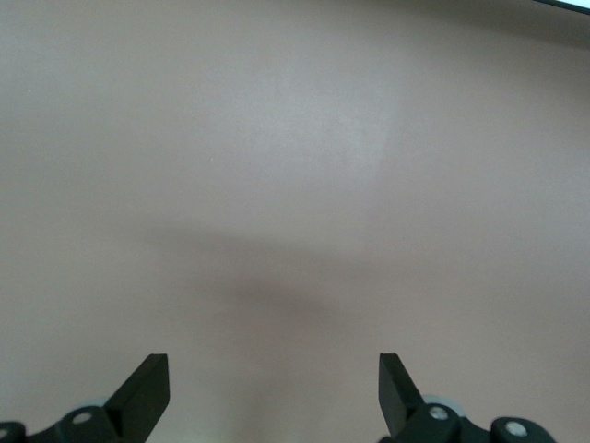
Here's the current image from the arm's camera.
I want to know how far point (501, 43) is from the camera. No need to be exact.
53 centimeters

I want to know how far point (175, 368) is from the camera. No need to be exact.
61 centimeters

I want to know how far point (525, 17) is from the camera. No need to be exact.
52 centimeters

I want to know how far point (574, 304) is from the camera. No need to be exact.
60 centimeters

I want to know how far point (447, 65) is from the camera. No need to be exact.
53 centimeters

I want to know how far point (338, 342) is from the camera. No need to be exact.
61 centimeters

